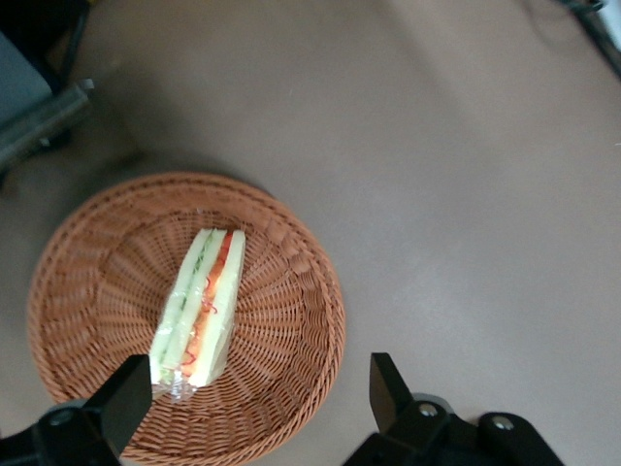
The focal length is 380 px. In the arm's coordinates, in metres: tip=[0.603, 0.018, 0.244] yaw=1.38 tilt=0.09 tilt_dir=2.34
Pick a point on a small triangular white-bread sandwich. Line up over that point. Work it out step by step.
Small triangular white-bread sandwich: at (201, 310)
Where the gripper would land: (289, 267)
Error right in the image ≈ -0.071 m
Error up in the image ≈ -0.019 m
Image right, in the arm's axes = (cos(yaw), sin(yaw)) = (cos(1.38), sin(1.38)) = (0.190, 0.982)
Image up, in the arm's axes = (-sin(yaw), cos(yaw)) = (-0.982, 0.190)
Move = error right × image right + error up × image up = -0.071 × (0.190, 0.982) + (-0.019) × (-0.982, 0.190) = (0.005, -0.073) m
Goal = tip + move = (0.603, 0.018) + (0.005, -0.073) = (0.608, -0.055) m
Distance to move = √(0.005² + (-0.073)²) = 0.073 m
Lined up before moving (within 0.02 m)? 0.073 ≥ 0.02, so no
